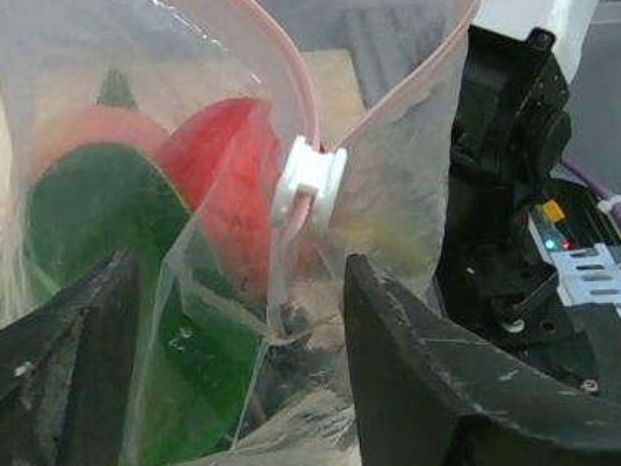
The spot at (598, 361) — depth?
~43.0 cm.
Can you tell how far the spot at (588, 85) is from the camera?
~63.0 cm.
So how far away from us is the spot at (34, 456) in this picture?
~7.6 cm.
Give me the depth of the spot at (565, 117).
~38.7 cm.
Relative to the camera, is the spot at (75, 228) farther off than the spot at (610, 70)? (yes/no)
No.
